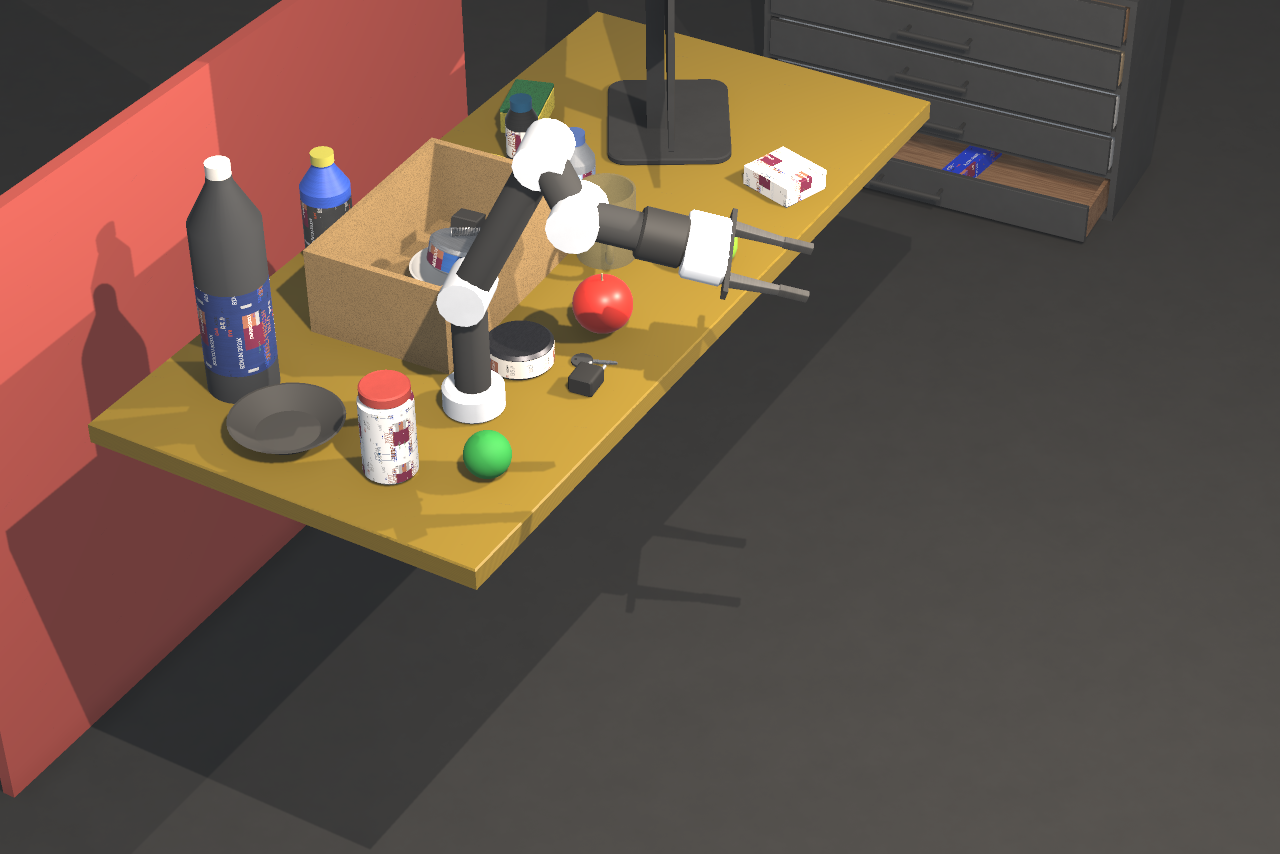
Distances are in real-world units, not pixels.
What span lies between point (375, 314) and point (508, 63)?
2.20 m

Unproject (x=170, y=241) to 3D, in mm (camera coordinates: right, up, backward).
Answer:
(-642, 254, -3588)

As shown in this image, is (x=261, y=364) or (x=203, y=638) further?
(x=203, y=638)

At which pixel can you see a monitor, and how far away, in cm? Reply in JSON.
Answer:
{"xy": [647, 107], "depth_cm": 361.2}

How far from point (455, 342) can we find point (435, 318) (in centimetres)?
9.7

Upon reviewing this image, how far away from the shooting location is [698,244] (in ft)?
9.45

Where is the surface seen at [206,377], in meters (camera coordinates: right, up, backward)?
(-0.522, 0.060, -3.162)

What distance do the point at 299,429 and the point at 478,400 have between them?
0.705 feet

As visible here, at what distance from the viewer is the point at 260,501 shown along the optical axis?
3.03m

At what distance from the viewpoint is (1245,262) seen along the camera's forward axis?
4.71m

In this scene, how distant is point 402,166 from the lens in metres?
3.35

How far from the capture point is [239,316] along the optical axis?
307.1cm

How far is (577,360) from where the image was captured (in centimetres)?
320.6

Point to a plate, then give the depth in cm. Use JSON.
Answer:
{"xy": [286, 418], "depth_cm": 311.6}

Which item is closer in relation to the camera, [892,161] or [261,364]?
[261,364]

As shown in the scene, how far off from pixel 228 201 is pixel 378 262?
378 millimetres

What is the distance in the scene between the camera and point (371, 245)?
3322 millimetres

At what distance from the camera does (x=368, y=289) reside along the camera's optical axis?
3.18m

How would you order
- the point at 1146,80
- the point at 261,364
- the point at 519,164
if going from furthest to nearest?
the point at 1146,80 → the point at 261,364 → the point at 519,164
